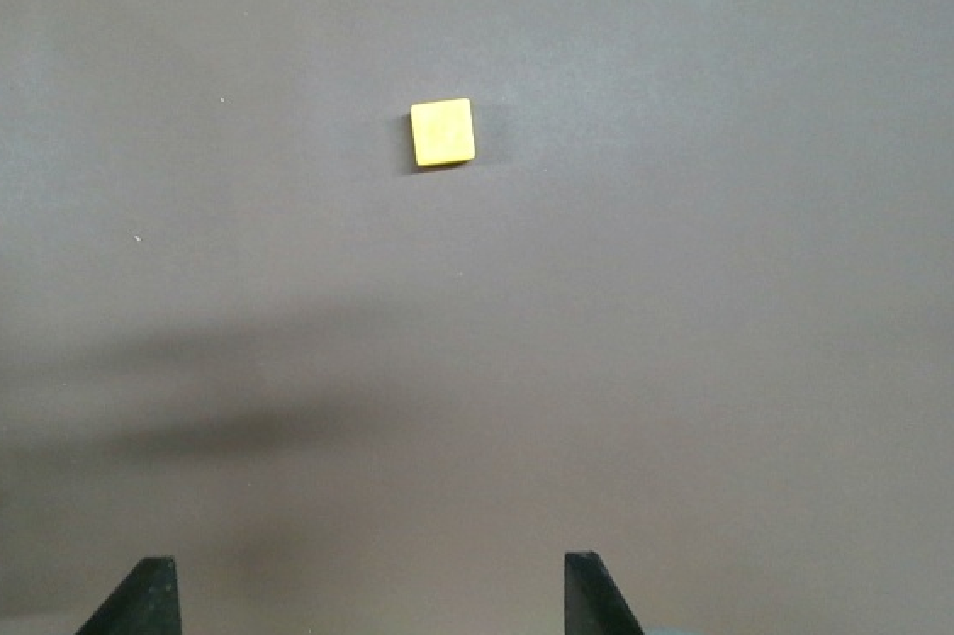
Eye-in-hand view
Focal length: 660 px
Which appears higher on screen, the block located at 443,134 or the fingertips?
The block located at 443,134
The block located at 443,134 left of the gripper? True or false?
False
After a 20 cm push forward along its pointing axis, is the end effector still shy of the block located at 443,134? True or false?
True
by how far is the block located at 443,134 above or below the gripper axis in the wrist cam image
Up by 17.3 cm
